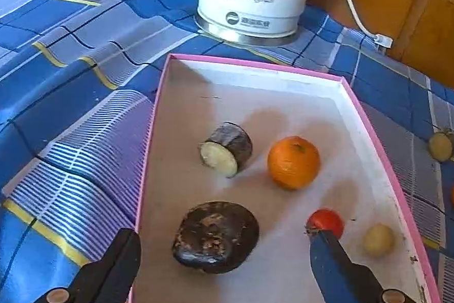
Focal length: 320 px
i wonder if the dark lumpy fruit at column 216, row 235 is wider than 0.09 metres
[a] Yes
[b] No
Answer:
b
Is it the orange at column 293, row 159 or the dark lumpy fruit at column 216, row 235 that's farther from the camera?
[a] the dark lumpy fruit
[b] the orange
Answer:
b
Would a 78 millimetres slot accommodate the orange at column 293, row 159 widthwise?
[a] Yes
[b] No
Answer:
a
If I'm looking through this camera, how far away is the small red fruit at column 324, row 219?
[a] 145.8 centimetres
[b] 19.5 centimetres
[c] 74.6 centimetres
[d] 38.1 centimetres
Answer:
b
